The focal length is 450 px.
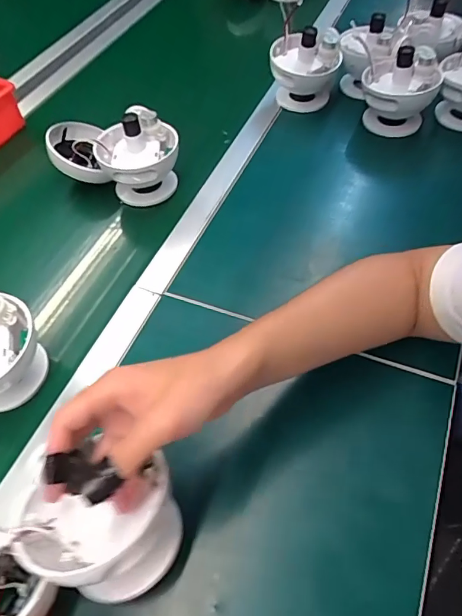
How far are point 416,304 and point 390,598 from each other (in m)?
0.262

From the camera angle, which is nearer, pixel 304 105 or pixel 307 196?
pixel 307 196

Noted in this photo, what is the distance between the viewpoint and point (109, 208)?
26.99 inches

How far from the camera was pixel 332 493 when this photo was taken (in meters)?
0.417

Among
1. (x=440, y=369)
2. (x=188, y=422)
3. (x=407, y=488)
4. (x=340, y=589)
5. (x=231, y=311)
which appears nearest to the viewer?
(x=188, y=422)

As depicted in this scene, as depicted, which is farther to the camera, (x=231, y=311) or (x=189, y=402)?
(x=231, y=311)

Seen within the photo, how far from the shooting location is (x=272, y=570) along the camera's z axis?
38.3cm

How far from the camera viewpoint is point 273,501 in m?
0.416

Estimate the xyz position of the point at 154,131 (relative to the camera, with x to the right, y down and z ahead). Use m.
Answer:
(-0.108, -0.249, 0.639)

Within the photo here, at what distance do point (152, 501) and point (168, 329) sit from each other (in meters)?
0.241

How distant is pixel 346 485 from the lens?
422mm

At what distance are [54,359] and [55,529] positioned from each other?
28.4 centimetres

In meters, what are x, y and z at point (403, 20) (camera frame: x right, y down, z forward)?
(0.296, -0.492, 0.784)

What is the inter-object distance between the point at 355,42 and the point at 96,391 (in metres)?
0.738

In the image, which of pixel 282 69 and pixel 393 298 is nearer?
pixel 393 298

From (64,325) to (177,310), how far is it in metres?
0.155

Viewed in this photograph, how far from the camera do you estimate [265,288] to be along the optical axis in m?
0.564

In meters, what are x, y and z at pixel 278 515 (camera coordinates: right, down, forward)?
(0.043, 0.190, 0.408)

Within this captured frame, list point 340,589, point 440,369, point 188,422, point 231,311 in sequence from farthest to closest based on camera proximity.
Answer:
point 231,311 > point 440,369 > point 340,589 > point 188,422

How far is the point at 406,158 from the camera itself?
27.89 inches

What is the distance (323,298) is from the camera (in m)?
0.380

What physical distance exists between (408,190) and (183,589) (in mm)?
592

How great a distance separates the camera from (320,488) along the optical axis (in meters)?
0.422
